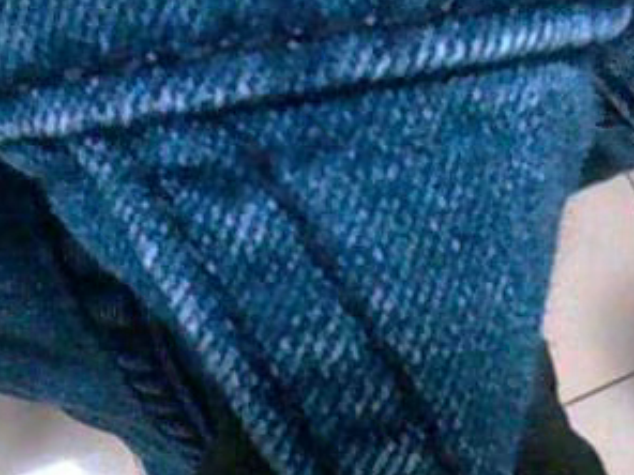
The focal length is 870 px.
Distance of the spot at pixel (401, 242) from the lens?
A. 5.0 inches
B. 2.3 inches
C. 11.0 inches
B. 2.3 inches
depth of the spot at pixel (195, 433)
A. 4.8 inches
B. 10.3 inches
A. 4.8 inches
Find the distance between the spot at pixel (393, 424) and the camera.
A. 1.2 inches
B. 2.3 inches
B. 2.3 inches
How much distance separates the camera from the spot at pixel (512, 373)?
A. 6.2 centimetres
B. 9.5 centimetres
A. 6.2 centimetres
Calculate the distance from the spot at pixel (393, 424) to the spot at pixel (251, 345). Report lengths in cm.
1.2 centimetres
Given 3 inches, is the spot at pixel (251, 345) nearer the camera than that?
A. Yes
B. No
A. Yes
